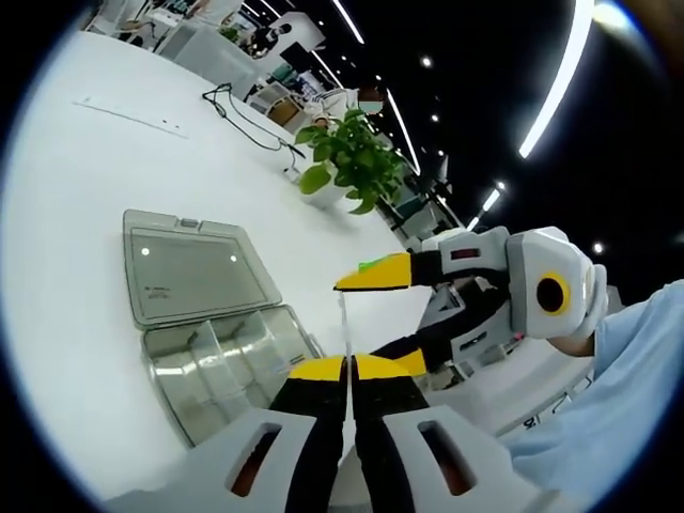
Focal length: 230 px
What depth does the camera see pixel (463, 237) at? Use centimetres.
As far as I can tell, pixel (463, 237) is 13.7 cm from the camera.
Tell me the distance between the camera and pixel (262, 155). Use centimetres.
The distance from the camera to pixel (262, 155) is 57.3 cm.
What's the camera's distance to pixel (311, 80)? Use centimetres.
The picture puts pixel (311, 80) at a depth of 397.3 cm.
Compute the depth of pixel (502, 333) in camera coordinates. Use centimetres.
The range from the camera to pixel (502, 333) is 13.6 cm.
